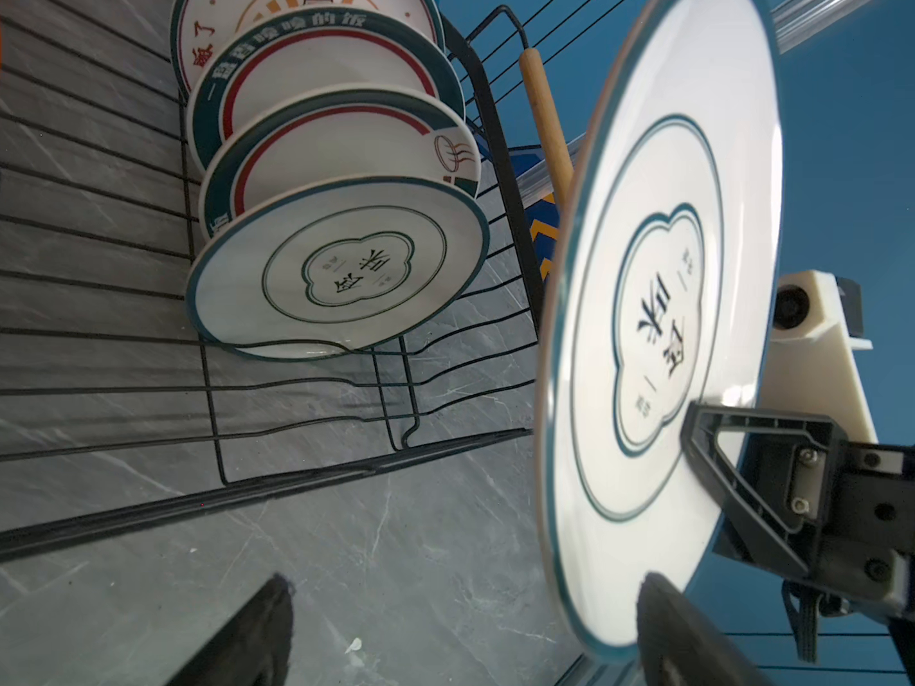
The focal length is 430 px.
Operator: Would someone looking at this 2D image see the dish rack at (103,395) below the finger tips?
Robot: No.
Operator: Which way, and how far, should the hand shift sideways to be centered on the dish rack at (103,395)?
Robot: For the fingers to line up with the dish rack at (103,395), the hand should shift 19 cm to the left.
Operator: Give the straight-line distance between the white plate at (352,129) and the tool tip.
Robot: The gap between the jaw tips and the white plate at (352,129) is about 24 cm.
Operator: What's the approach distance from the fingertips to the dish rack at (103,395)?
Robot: Looking down the gripper's axis, the fingertips are behind the dish rack at (103,395) by 13 cm.
